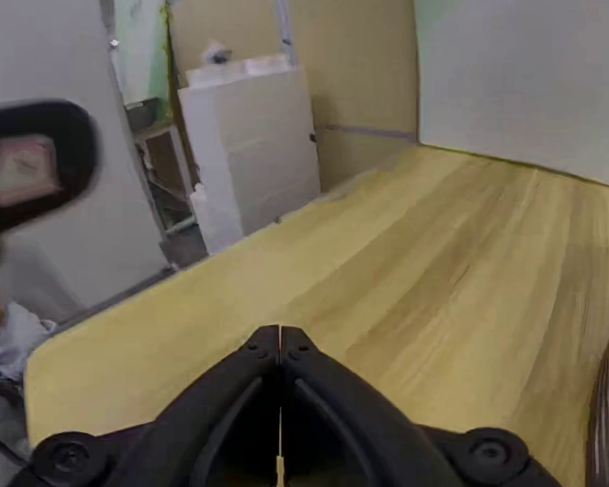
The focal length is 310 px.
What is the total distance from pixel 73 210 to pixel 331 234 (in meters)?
1.182

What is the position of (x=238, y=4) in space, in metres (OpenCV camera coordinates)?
(-0.215, -0.816, 0.810)

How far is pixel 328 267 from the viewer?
1.087 feet

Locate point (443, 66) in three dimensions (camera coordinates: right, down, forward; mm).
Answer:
(284, -335, 495)

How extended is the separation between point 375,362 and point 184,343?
16.4 centimetres

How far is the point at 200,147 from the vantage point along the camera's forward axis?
65.9 cm

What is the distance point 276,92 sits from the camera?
25.89 inches

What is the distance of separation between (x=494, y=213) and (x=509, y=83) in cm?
27.3

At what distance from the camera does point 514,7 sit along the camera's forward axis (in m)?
0.339

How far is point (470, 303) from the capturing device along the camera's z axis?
0.258 meters

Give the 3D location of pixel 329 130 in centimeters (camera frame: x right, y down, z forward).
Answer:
(7.4, -31.6, 81.7)

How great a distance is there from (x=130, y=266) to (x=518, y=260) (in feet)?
4.762

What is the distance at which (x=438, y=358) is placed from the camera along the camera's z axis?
0.718 feet

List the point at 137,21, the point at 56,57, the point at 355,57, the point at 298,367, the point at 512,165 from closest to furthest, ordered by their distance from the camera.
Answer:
the point at 298,367
the point at 512,165
the point at 355,57
the point at 56,57
the point at 137,21

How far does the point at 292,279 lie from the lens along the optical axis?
1.051ft

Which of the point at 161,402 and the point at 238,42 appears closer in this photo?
the point at 161,402

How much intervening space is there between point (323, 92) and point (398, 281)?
0.648 metres

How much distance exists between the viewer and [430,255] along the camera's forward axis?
12.76 inches

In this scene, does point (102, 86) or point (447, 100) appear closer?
point (447, 100)

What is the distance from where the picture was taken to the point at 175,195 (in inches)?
82.01

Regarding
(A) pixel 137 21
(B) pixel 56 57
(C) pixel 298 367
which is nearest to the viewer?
(C) pixel 298 367

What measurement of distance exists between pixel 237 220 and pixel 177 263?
943 mm
